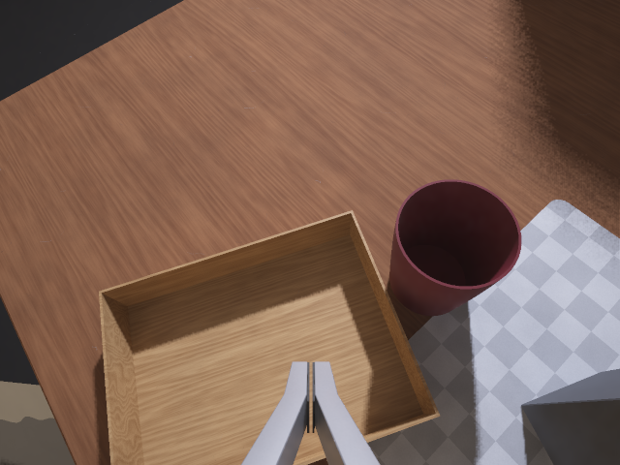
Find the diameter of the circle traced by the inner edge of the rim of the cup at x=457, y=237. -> 5.9 cm
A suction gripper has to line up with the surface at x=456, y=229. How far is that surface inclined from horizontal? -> 86°
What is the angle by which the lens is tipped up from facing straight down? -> 26°
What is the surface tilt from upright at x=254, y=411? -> 90°
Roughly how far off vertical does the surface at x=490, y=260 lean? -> 4°
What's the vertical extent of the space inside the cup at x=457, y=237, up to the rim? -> 7.4 cm
